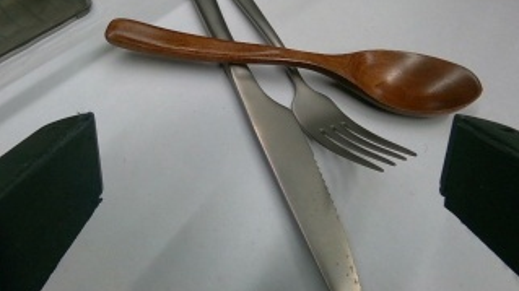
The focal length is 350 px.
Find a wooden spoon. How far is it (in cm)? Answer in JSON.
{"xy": [415, 83], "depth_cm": 17.3}
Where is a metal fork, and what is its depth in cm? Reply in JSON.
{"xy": [334, 130], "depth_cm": 16.1}
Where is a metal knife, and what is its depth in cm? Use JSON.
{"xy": [283, 138], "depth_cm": 15.5}
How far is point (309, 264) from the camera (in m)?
0.126
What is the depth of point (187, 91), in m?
0.173
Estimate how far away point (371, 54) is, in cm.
18.0
